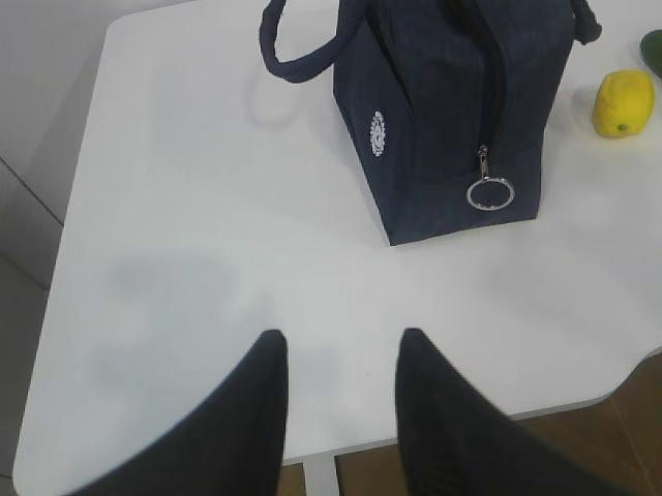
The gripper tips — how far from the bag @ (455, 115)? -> Approximately 0.235m.
